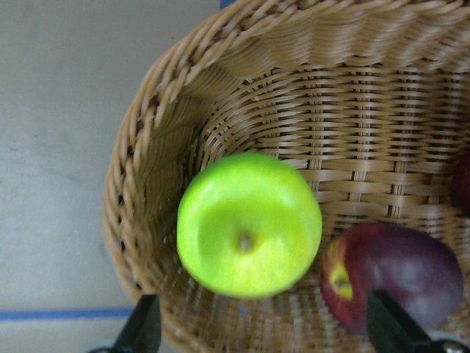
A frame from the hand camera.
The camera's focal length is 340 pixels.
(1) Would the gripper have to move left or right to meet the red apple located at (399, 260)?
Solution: right
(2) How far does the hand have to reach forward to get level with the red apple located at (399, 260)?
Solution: 4.8 centimetres
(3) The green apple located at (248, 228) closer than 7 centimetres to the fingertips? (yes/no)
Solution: yes
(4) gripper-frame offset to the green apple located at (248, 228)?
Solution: 0.5 centimetres to the left / 2.7 centimetres up / 2.7 centimetres forward
